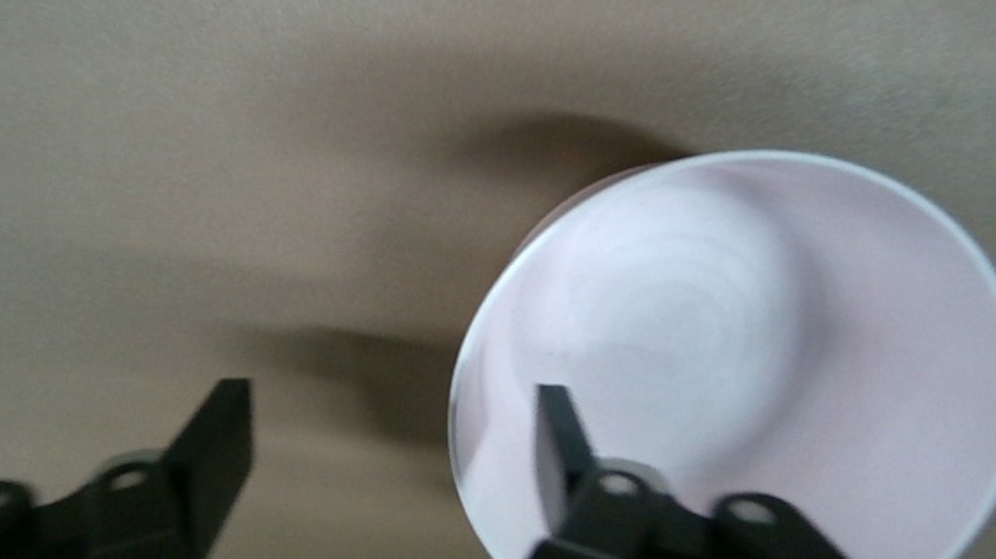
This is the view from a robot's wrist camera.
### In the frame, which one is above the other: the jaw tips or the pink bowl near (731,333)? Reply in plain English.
In the frame, the pink bowl near (731,333) is above the jaw tips.

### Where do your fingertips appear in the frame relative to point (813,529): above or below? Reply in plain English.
In the frame, the fingertips are above point (813,529).

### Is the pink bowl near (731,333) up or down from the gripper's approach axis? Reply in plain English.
In the gripper's own frame, the vertical direction toward the pink bowl near (731,333) is up.

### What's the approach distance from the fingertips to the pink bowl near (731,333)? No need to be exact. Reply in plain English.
Along the tool axis, the pink bowl near (731,333) sits beyond the tool tip by 2 cm.

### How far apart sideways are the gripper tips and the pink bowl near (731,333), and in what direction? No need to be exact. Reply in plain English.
To be in line with the pink bowl near (731,333), the fingertips should slide 9 cm right.

